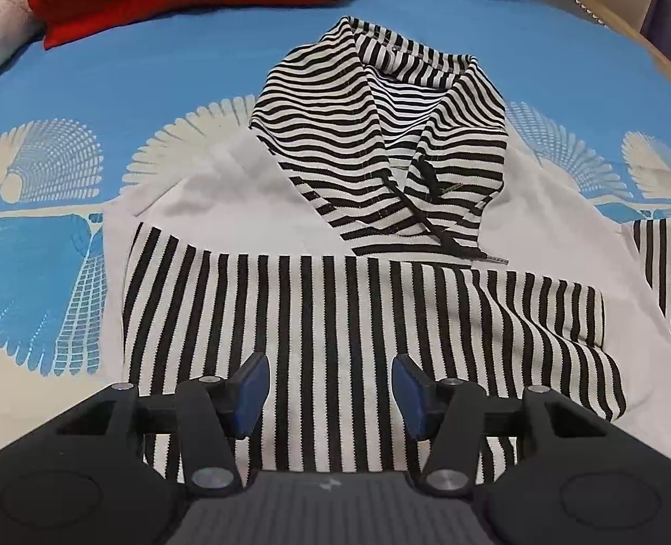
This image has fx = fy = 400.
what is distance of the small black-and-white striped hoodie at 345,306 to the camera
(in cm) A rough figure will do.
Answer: About 27 cm.
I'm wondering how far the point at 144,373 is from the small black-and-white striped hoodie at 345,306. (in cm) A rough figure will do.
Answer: About 15 cm.
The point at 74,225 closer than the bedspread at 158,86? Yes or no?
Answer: Yes.
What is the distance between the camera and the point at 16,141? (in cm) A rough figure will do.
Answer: About 37 cm.
